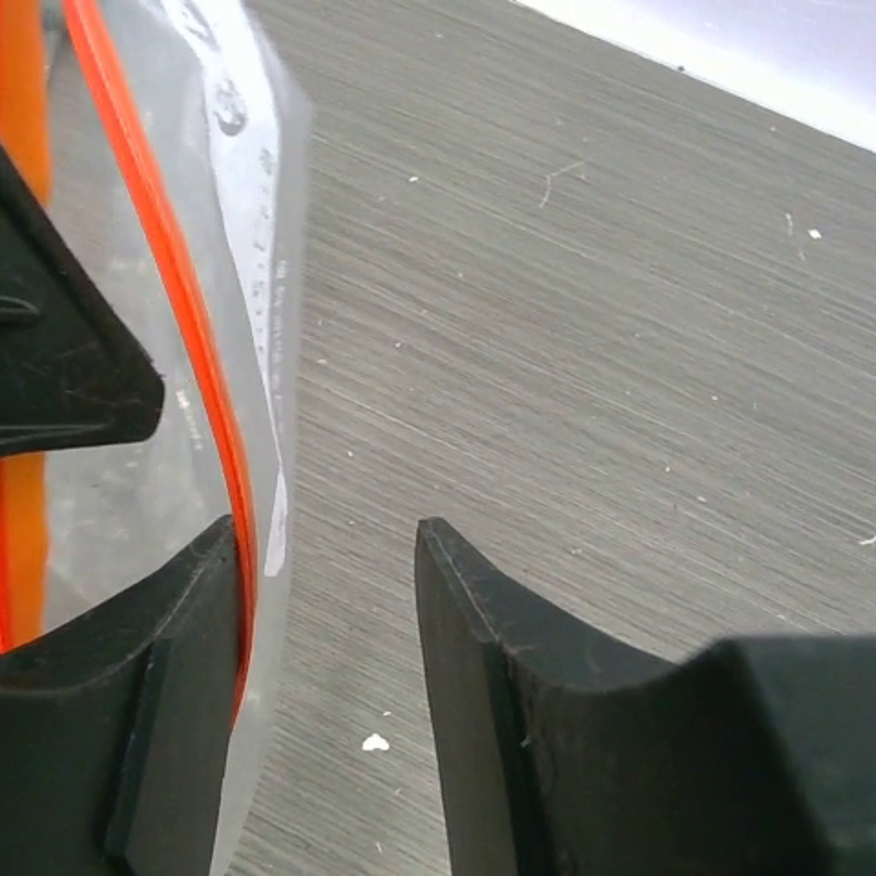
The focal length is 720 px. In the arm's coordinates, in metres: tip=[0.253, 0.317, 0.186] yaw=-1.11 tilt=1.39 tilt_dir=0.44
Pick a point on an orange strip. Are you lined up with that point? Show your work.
Orange strip: at (19, 110)
Where the gripper would land, going straight down: (298, 689)
Error right in the picture ≈ -0.056 m
Error up in the picture ≈ 0.047 m
Picture right, in the arm's axes = (cos(yaw), sin(yaw)) = (cos(-1.11), sin(-1.11)) = (0.445, -0.896)
Picture up, in the arm's axes = (-sin(yaw), cos(yaw)) = (0.896, 0.445)
Move = error right * picture right + error up * picture up = -0.056 * (0.445, -0.896) + 0.047 * (0.896, 0.445) = (0.017, 0.071) m
Goal = tip + move = (0.253, 0.317) + (0.017, 0.071) = (0.270, 0.388) m
Distance to move = sqrt(0.017^2 + 0.071^2) = 0.073 m
Lined up (within 0.02 m)? 0.073 >= 0.02, so no
